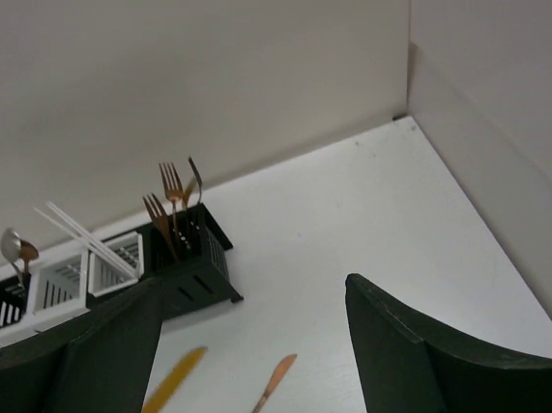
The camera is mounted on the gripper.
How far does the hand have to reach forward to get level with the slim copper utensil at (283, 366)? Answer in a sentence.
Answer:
The slim copper utensil at (283, 366) is 11.7 cm ahead.
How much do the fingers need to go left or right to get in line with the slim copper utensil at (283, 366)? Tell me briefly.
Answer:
Roughly 2.8 cm right for the slim copper utensil at (283, 366).
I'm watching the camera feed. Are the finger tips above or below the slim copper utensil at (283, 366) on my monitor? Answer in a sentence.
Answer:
In the picture, the finger tips are above the slim copper utensil at (283, 366).
